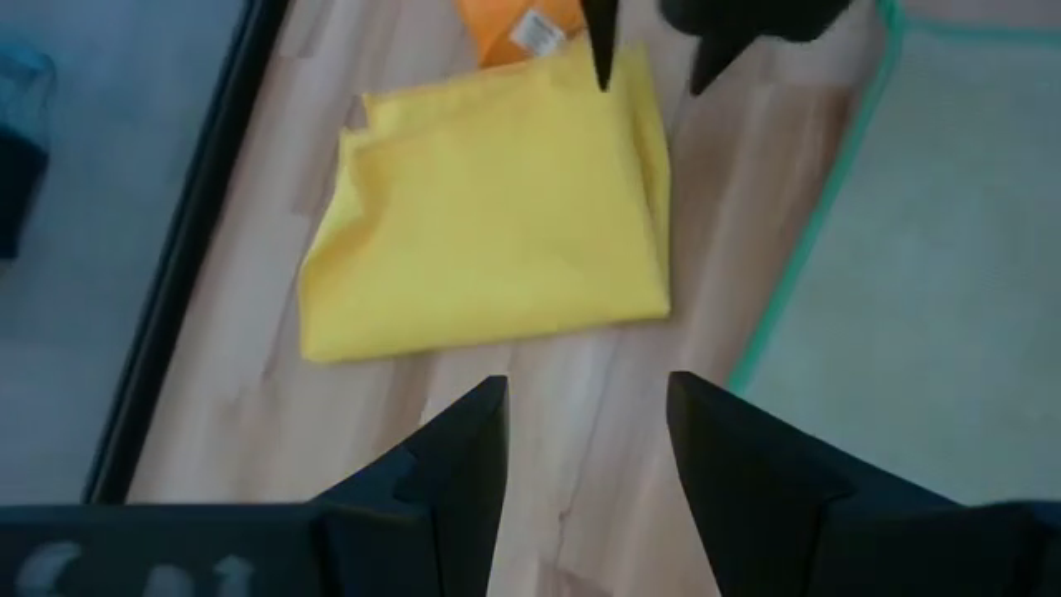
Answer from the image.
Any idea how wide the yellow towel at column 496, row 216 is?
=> Looks like 20.3 cm.
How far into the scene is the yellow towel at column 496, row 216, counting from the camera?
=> Roughly 31.1 cm.
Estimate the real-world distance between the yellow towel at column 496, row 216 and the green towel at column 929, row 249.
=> About 21.1 cm apart.
